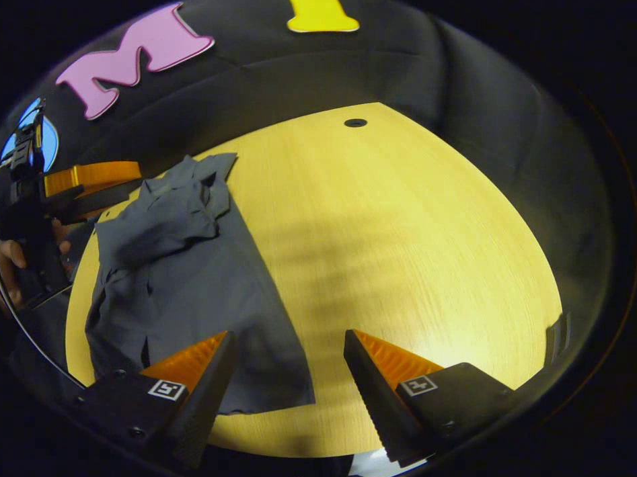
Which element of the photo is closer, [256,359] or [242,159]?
[256,359]

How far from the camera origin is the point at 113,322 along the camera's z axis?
0.222 metres

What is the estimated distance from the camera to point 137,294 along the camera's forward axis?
26.8 cm

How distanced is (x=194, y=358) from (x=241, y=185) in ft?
1.224

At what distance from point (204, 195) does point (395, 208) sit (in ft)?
1.034

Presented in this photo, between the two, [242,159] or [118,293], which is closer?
[118,293]

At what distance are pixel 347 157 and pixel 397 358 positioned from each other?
1.212ft

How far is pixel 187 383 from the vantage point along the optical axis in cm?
6.3

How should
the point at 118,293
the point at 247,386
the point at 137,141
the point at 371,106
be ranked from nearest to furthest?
the point at 247,386 → the point at 118,293 → the point at 137,141 → the point at 371,106

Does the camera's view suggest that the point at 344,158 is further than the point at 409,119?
No

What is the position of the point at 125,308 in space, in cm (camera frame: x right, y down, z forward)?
(-33.8, 14.4, 25.0)

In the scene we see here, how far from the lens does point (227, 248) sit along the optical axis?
0.294m

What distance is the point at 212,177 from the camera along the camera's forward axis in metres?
0.355

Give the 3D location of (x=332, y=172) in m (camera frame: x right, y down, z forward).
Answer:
(0.027, -0.127, 0.355)

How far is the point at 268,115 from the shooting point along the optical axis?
491mm

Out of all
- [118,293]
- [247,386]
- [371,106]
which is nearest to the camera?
[247,386]

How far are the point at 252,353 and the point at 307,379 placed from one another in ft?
0.230

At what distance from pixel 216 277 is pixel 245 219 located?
119mm

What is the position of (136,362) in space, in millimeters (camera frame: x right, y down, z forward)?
(-261, 213, 181)

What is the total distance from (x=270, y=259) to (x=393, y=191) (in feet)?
0.686

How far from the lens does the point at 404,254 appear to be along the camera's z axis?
24.0 centimetres

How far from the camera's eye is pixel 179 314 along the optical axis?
0.234m

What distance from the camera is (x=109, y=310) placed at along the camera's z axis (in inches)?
9.54
